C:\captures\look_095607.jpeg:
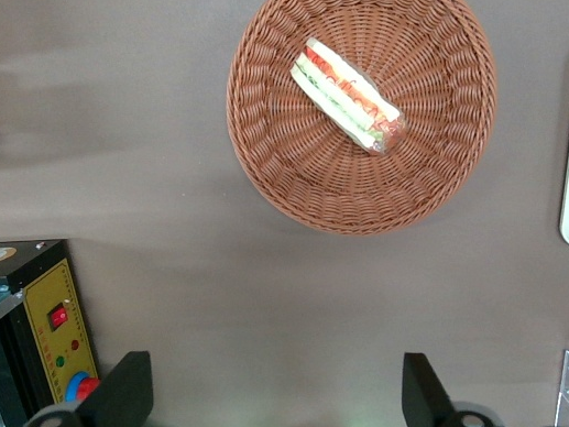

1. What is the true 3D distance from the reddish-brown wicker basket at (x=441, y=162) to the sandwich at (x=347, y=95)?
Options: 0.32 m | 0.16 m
0.16 m
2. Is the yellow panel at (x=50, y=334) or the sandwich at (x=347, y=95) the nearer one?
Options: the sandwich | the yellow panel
the sandwich
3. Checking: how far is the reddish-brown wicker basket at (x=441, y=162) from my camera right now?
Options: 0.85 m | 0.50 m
0.50 m
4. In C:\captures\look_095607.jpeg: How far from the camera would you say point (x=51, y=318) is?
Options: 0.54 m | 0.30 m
0.54 m
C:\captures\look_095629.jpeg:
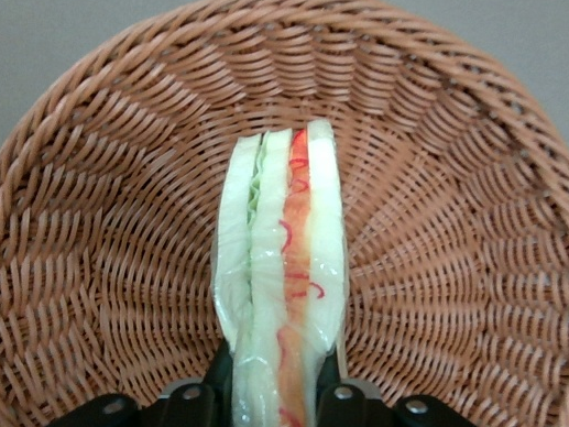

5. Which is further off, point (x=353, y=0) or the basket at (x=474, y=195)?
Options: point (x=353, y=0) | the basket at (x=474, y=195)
the basket at (x=474, y=195)
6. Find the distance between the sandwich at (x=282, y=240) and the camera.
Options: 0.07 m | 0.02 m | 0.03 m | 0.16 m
0.16 m
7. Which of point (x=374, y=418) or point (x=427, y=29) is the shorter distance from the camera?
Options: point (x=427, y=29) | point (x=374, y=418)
point (x=374, y=418)
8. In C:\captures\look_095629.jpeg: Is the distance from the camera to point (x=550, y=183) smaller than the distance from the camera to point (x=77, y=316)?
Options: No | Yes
Yes
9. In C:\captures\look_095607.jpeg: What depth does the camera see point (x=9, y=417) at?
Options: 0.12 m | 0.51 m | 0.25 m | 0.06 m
0.51 m
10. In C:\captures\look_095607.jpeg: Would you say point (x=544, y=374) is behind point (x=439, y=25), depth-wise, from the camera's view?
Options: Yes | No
Yes
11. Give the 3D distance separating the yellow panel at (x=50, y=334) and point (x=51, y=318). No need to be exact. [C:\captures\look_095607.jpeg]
0.02 m
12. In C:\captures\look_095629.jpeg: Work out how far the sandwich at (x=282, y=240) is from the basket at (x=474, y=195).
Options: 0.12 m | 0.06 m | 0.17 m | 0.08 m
0.12 m
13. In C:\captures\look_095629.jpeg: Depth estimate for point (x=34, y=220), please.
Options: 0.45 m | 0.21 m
0.21 m
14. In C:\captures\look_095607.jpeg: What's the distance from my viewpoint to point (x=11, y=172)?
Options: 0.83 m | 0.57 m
0.57 m
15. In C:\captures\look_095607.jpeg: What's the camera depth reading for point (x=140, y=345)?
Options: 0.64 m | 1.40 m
0.64 m
